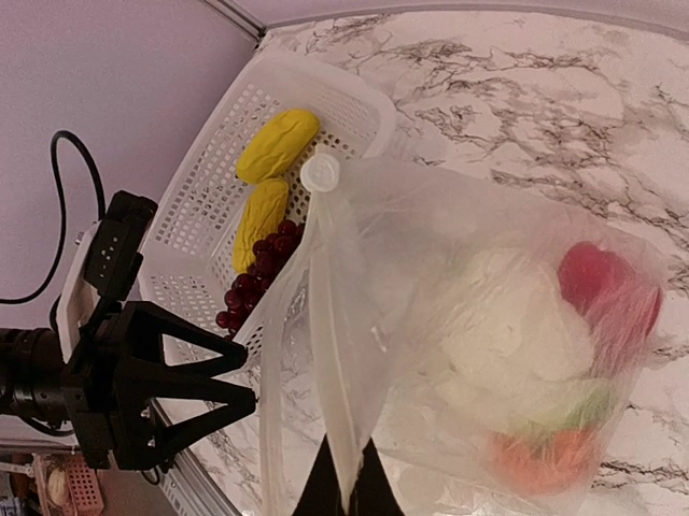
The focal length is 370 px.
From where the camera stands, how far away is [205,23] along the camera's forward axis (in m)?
0.602

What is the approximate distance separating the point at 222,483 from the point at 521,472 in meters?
0.385

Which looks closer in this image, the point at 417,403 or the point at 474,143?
the point at 417,403

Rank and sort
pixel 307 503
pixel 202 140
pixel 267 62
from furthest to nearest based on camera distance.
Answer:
pixel 202 140 → pixel 267 62 → pixel 307 503

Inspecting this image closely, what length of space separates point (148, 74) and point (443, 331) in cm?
65.0

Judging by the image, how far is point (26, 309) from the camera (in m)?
0.531

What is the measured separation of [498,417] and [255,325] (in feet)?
0.738

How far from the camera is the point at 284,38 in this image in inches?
22.74

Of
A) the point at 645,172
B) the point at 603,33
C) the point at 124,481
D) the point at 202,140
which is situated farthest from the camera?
the point at 124,481

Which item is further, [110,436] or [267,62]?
[267,62]

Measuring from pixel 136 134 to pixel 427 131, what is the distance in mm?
531

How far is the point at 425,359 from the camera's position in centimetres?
31.4

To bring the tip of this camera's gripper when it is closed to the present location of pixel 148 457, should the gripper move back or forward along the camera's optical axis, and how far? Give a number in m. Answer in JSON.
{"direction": "forward", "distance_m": 0.072}

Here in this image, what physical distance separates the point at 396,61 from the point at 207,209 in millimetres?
319

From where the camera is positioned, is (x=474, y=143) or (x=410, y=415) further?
(x=474, y=143)

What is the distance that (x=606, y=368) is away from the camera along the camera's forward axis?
9.58 inches

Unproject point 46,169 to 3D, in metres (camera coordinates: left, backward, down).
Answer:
(0.503, -0.500, -0.150)

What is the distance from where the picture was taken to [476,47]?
349 mm

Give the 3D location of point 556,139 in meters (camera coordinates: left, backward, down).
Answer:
(-0.198, -0.282, -0.104)

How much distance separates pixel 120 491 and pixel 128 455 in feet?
2.383

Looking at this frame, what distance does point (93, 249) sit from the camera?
15.8cm

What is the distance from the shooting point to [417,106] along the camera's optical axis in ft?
1.245

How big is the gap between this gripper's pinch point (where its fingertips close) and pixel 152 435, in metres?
0.138

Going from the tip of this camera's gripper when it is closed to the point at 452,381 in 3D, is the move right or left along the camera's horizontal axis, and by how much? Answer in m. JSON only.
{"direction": "right", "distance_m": 0.101}

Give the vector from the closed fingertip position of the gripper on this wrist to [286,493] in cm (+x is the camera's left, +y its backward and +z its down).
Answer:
(5.6, -26.1, 21.6)

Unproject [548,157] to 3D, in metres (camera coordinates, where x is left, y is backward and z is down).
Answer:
(-0.188, -0.284, -0.087)

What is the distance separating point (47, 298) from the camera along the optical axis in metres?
0.561
